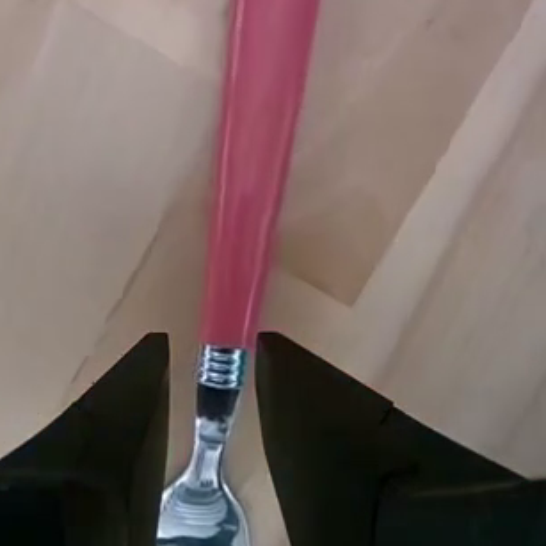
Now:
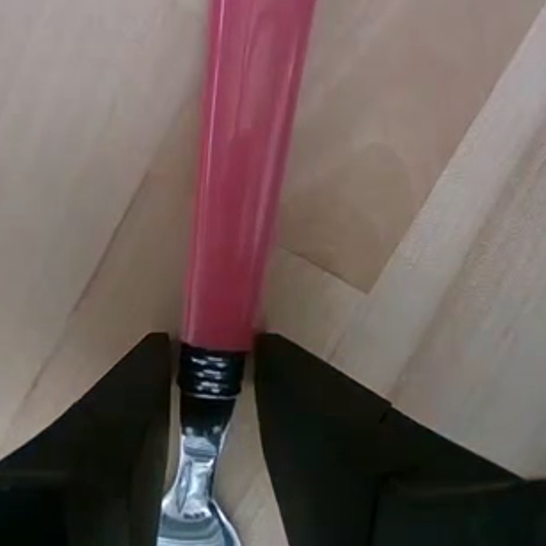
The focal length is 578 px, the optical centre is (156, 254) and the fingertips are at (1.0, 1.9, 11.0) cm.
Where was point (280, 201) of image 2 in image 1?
[279, 231]
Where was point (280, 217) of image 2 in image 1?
[278, 241]
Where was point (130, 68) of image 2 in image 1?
[161, 123]
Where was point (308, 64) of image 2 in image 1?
[301, 121]
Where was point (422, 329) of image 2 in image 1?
[396, 335]
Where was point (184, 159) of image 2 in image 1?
[202, 195]
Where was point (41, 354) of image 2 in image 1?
[83, 349]
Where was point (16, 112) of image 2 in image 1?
[68, 156]
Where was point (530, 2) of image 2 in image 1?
[475, 80]
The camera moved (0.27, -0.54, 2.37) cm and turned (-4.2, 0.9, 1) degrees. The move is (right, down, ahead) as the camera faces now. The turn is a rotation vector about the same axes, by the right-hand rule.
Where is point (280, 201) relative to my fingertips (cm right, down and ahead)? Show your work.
Match in image 1: (279, 231)
Lens distortion: small
Without the rotation = (279, 231) rotated by (4.2, -0.9, -1) degrees = (269, 186)
Disparity in y = 186 − 201 = -15 px
Pixels from centre = 186 − 254 = -68 px
Depth = (focal length × move down − pixels from centre × move ahead) ÷ disparity = (578 × (-0.54) − (-68) × 2.37) ÷ (-15) = (-312.12 − (-161.16)) ÷ (-15) = -150.96 ÷ (-15) = 10.1 cm
Right of the camera = (x − centre x) × depth ÷ focal length = (280 − 156) × 10.1 ÷ 578 = 2.2 cm
Down from the camera = (y − centre y) × depth ÷ focal length = (201 − 254) × 10.1 ÷ 578 = -0.9 cm
Offset = (right, down, depth) − fingertips = (2.2, -0.9, 10.1) − (1.0, 1.9, 11.0) = (1.2, -2.8, -0.9) cm
Between the fingers? no
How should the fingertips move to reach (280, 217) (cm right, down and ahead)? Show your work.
Match in image 1: (278, 241)
Lens distortion: small, but the shift is too small to rely on once the turn is undone
Depth ≈ 9.8 cm
Right of the camera = (x − centre x) × depth ÷ focal length = (280 − 156) × 9.8 ÷ 578 = 2.1 cm
Down from the camera = (y − centre y) × depth ÷ focal length = (217 − 254) × 9.8 ÷ 578 = -0.6 cm
Offset = (right, down, depth) − fingertips = (2.1, -0.6, 9.8) − (1.0, 1.9, 11.0) = (1.1, -2.5, -1.2) cm
Between the fingers? no
